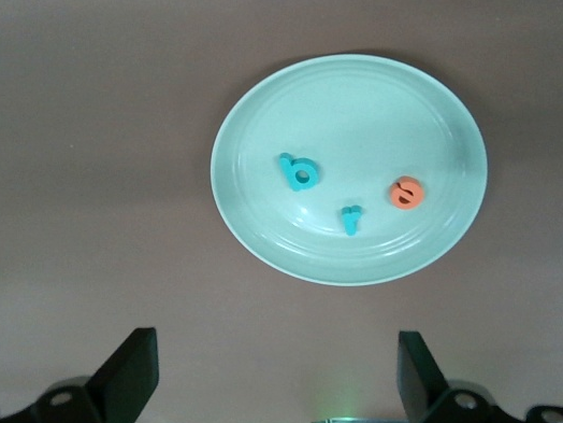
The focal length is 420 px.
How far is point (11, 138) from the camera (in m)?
0.334
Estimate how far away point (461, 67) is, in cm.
27.2
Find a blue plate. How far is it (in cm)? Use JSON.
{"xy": [376, 122], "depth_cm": 29.5}
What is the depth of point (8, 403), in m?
0.599
